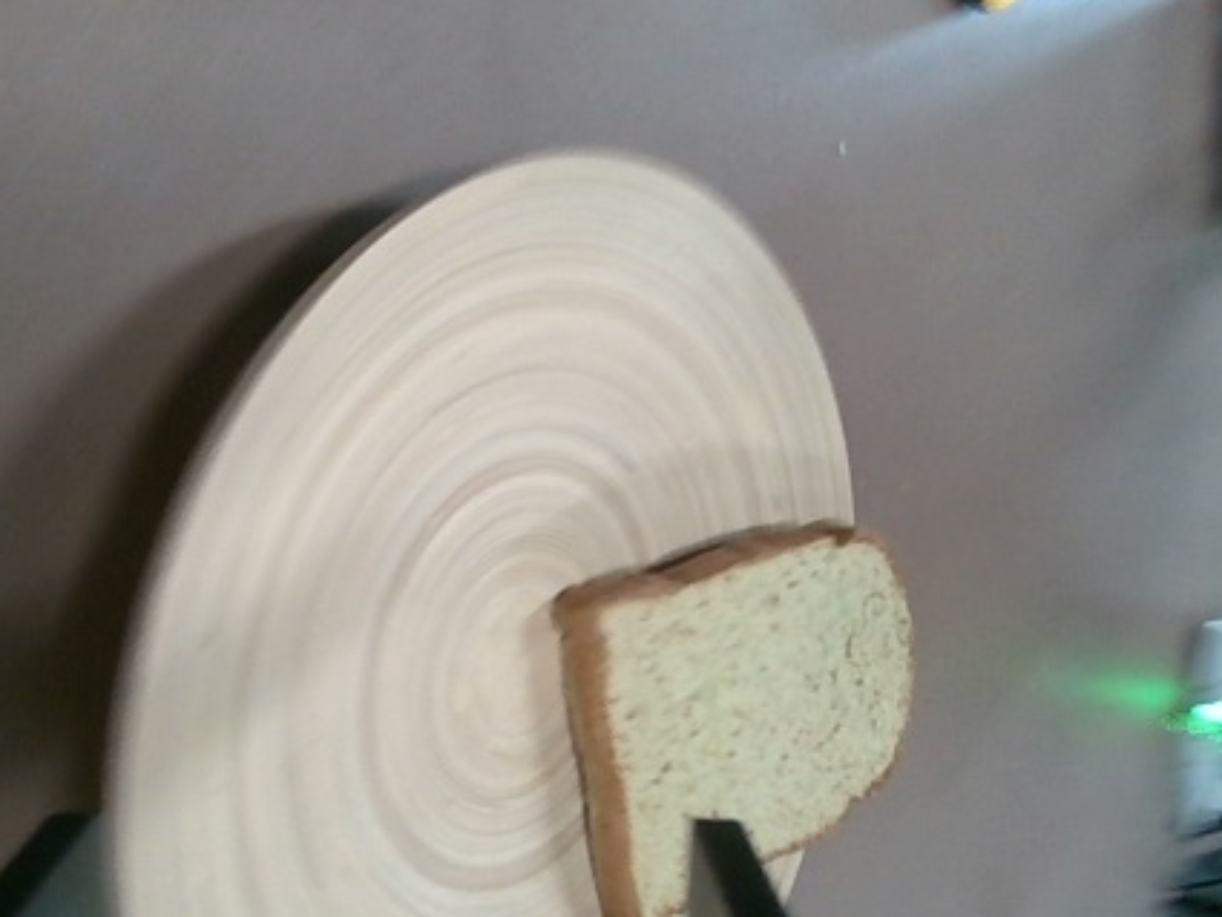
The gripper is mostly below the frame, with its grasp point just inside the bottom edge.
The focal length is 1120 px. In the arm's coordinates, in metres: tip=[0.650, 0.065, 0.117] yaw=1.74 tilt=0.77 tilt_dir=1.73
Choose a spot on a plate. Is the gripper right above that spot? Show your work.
Plate: pixel (401, 636)
Going straight down, the gripper lands at: (130, 763)
Gap right in the image ≈ 0.093 m
Gap up in the image ≈ 0.004 m
Image right, in the arm's axes = (cos(yaw), sin(yaw)) = (cos(1.74), sin(1.74)) = (-0.168, 0.986)
Image up, in the arm's axes = (-sin(yaw), cos(yaw)) = (-0.986, -0.168)
Move = gap right · image right + gap up · image up = 0.093 · (-0.168, 0.986) + 0.004 · (-0.986, -0.168) = (-0.020, 0.091) m
New position = tip + move = (0.650, 0.065) + (-0.020, 0.091) = (0.630, 0.156) m
Length of the move = √((-0.020)² + 0.091²) = 0.093 m
Lined up (within 0.02 m)? 0.093 ≥ 0.02, so no
